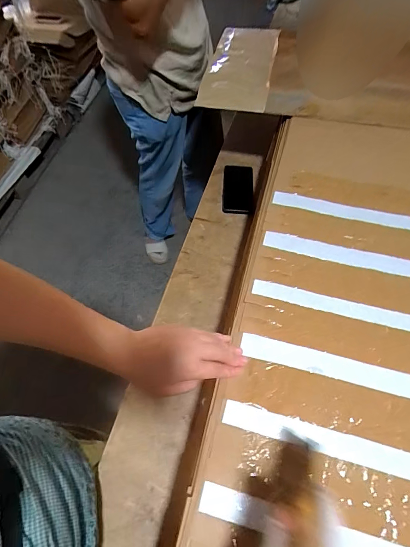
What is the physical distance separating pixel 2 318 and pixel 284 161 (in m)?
0.494

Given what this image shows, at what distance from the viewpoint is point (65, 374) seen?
1287mm

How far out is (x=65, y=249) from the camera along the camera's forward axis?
143.6cm

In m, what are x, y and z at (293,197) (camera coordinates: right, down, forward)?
(0.147, -0.126, 0.533)

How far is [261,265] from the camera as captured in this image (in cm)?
47.3

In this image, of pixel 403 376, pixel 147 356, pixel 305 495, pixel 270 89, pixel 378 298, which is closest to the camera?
pixel 305 495

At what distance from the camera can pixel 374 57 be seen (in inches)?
30.40

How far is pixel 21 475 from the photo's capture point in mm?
329

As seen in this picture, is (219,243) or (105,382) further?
(105,382)

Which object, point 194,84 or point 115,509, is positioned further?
point 194,84

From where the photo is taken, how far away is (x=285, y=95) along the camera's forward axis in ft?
2.152

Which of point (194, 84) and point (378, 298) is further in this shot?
point (194, 84)

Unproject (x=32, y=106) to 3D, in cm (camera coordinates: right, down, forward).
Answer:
(-73.0, -70.4, 135.2)

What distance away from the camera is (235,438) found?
36.6 centimetres

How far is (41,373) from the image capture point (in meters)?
1.267

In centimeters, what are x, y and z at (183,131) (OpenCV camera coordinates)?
(-5.7, -37.6, 84.4)

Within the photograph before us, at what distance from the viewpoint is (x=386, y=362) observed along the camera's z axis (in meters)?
0.399

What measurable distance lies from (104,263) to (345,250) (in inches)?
44.26

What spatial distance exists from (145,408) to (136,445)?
0.058 metres

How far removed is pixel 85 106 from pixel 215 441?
1592 mm

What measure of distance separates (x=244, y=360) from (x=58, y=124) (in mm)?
1524

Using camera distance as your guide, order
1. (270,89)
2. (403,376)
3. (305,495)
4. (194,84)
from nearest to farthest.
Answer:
(305,495)
(403,376)
(270,89)
(194,84)

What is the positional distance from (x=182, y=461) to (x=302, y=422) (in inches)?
10.20
